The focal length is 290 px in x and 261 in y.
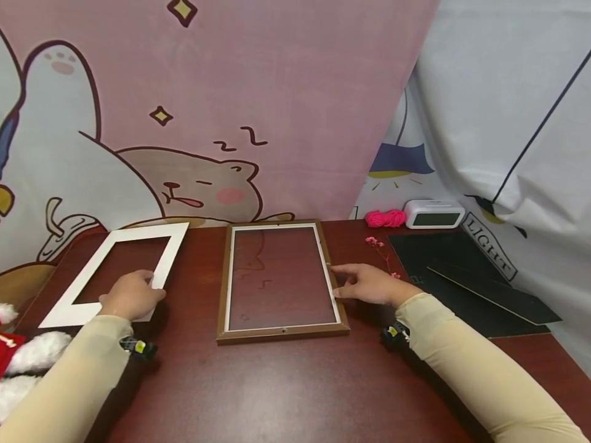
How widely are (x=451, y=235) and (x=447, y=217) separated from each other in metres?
0.063

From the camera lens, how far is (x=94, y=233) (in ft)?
2.370

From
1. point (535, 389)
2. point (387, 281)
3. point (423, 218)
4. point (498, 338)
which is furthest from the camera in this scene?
point (423, 218)

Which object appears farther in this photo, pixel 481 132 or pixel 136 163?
pixel 136 163

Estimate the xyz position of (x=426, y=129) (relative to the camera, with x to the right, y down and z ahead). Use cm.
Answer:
(26.8, -21.0, 60.4)

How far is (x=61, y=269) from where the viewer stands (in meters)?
0.639

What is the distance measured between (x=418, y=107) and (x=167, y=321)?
0.655 m

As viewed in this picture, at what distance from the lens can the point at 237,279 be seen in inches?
38.40

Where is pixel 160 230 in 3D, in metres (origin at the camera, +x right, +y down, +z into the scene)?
(-0.337, 0.025, 0.710)

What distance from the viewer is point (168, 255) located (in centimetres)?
62.8

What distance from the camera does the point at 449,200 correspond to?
75.3 centimetres

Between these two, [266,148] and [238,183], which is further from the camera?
[238,183]

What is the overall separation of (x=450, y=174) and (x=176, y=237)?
66.4 centimetres

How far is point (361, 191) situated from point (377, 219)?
100mm

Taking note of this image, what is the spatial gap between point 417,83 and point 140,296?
2.066ft

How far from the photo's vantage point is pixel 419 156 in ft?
2.089

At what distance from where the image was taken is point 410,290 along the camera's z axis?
19.21 inches

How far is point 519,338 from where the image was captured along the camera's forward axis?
0.561 meters

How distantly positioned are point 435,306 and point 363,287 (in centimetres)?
11.4

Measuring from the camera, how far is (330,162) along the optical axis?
61.8 centimetres

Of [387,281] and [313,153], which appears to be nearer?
[387,281]

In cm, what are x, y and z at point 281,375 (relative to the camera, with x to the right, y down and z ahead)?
(-2.4, 28.4, 47.7)

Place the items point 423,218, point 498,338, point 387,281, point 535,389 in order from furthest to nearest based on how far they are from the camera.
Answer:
point 423,218 > point 498,338 > point 387,281 > point 535,389
